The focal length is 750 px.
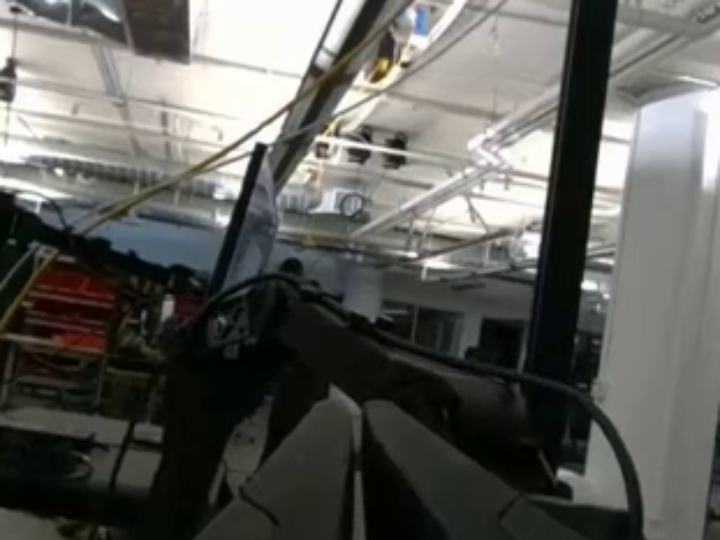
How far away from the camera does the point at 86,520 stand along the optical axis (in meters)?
1.01

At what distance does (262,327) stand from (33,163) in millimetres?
5576

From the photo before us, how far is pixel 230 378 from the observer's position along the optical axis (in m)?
0.60

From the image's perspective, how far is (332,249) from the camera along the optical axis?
18.963ft

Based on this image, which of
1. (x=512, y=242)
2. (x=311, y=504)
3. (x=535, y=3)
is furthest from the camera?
(x=512, y=242)

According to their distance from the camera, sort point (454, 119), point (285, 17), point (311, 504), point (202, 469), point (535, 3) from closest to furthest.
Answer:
point (311, 504)
point (202, 469)
point (535, 3)
point (285, 17)
point (454, 119)

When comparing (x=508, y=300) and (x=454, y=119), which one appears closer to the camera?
(x=454, y=119)

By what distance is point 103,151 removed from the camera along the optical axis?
18.094 feet

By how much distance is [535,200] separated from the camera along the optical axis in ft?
18.30

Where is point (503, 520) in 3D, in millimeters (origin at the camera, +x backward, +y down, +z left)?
(-69, 23, -13)

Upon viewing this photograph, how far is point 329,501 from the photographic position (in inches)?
2.82

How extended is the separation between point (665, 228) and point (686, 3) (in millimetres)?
1061

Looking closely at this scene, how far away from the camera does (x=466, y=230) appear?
5721 mm

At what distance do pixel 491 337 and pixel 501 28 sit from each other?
2619mm

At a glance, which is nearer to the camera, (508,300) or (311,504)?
(311,504)

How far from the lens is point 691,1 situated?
3245mm

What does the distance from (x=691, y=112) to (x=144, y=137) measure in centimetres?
360.2

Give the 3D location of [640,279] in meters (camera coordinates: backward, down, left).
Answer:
(-3.882, 0.052, -1.384)

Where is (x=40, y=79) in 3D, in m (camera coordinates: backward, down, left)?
(-5.265, -1.371, 2.310)

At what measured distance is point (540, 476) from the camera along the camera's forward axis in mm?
415

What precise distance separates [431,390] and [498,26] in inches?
142.36

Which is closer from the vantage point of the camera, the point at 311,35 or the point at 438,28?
the point at 438,28

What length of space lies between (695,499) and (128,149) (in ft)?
14.09
